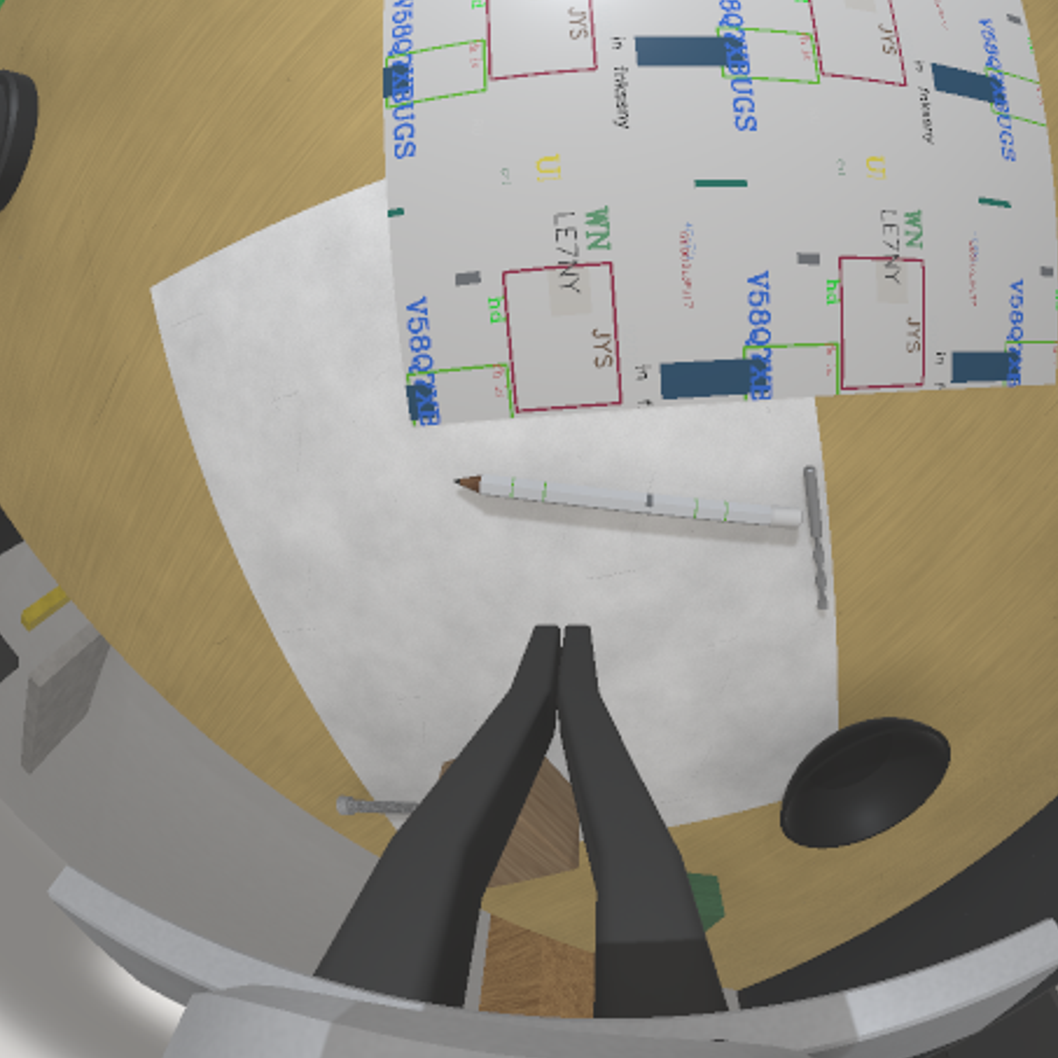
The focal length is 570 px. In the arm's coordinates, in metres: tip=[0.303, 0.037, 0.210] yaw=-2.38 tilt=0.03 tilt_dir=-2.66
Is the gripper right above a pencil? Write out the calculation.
Pencil: pixel (634, 500)
Spot straight below the gripper: (576, 475)
Error right in the image ≈ 0.022 m
Error up in the image ≈ -0.009 m
Image right, in the arm's axes = (cos(yaw), sin(yaw)) = (cos(-2.38), sin(-2.38)) = (-0.724, -0.690)
Image up, in the arm's axes = (-sin(yaw), cos(yaw)) = (0.690, -0.724)
Move = error right * image right + error up * image up = 0.022 * (-0.724, -0.690) + (-0.009) * (0.690, -0.724) = (-0.022, -0.009) m
Target = tip + move = (0.303, 0.037) + (-0.022, -0.009) = (0.281, 0.028) m
Distance to move = sqrt((-0.022)^2 + (-0.009)^2) = 0.024 m
Lined up (within 0.02 m)? 0.024 >= 0.02, so no
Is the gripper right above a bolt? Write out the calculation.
Bolt: pixel (353, 804)
Spot straight below the gripper: (576, 475)
Error right in the image ≈ -0.139 m
Error up in the image ≈ -0.203 m
Image right, in the arm's axes = (cos(yaw), sin(yaw)) = (cos(-2.38), sin(-2.38)) = (-0.724, -0.690)
Image up, in the arm's axes = (-sin(yaw), cos(yaw)) = (0.690, -0.724)
Move = error right * image right + error up * image up = -0.139 * (-0.724, -0.690) + (-0.203) * (0.690, -0.724) = (-0.039, 0.243) m
Target = tip + move = (0.303, 0.037) + (-0.039, 0.243) = (0.264, 0.280) m
Distance to move = sqrt((-0.039)^2 + 0.243^2) = 0.246 m
Lined up (within 0.02 m)? 0.246 >= 0.02, so no
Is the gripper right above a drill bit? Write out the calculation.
Drill bit: pixel (816, 531)
Spot straight below the gripper: (576, 475)
Error right in the image ≈ 0.100 m
Error up in the image ≈ -0.026 m
Image right, in the arm's axes = (cos(yaw), sin(yaw)) = (cos(-2.38), sin(-2.38)) = (-0.724, -0.690)
Image up, in the arm's axes = (-sin(yaw), cos(yaw)) = (0.690, -0.724)
Move = error right * image right + error up * image up = 0.100 * (-0.724, -0.690) + (-0.026) * (0.690, -0.724) = (-0.090, -0.050) m
Target = tip + move = (0.303, 0.037) + (-0.090, -0.050) = (0.213, -0.013) m
Distance to move = sqrt((-0.090)^2 + (-0.050)^2) = 0.103 m
Lined up (within 0.02 m)? 0.103 >= 0.02, so no
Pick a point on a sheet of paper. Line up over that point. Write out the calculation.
Sheet of paper: pixel (708, 169)
Spot straight below the gripper: (576, 475)
Error right in the image ≈ 0.051 m
Error up in the image ≈ 0.117 m
Image right, in the arm's axes = (cos(yaw), sin(yaw)) = (cos(-2.38), sin(-2.38)) = (-0.724, -0.690)
Image up, in the arm's axes = (-sin(yaw), cos(yaw)) = (0.690, -0.724)
Move = error right * image right + error up * image up = 0.051 * (-0.724, -0.690) + 0.117 * (0.690, -0.724) = (0.044, -0.120) m
Target = tip + move = (0.303, 0.037) + (0.044, -0.120) = (0.347, -0.083) m
Distance to move = sqrt(0.044^2 + (-0.120)^2) = 0.128 m
Lined up already (within 0.02 m)? 0.128 >= 0.02, so no
